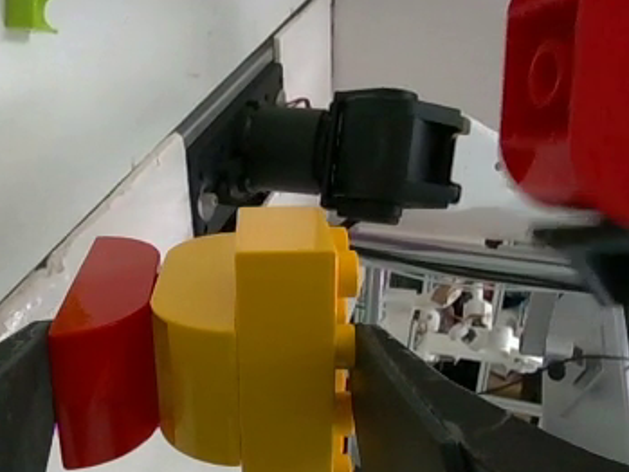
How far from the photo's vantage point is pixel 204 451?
14.6cm

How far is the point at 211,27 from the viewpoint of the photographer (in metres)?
0.453

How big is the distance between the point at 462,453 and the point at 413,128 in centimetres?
38.3

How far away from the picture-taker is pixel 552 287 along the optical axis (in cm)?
84.0

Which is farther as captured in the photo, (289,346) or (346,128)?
(346,128)

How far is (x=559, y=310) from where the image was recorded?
39.77 inches

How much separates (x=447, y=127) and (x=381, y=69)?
0.334m

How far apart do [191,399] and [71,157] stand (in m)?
0.196

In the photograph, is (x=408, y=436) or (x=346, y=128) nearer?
(x=408, y=436)

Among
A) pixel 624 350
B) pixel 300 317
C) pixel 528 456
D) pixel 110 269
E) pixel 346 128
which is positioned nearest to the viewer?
pixel 528 456

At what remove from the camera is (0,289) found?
0.268 metres

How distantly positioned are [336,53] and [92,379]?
68.6 centimetres

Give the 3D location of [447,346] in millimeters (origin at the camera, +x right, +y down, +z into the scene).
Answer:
(275, 232, 1498)

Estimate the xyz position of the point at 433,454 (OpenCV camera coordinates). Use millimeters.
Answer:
(15, 28, 91)

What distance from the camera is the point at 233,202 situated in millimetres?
497

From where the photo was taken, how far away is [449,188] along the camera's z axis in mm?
469

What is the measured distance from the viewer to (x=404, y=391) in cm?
10.6

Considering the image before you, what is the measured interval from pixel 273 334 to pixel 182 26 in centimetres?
31.4

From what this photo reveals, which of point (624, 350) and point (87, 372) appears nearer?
point (87, 372)

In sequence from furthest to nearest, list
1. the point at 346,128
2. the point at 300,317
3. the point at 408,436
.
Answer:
the point at 346,128 > the point at 300,317 > the point at 408,436

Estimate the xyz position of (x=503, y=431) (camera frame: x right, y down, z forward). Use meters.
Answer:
(0.024, 0.025, 0.090)

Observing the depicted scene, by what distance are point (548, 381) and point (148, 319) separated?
3.146 ft

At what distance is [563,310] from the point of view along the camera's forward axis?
1009 mm
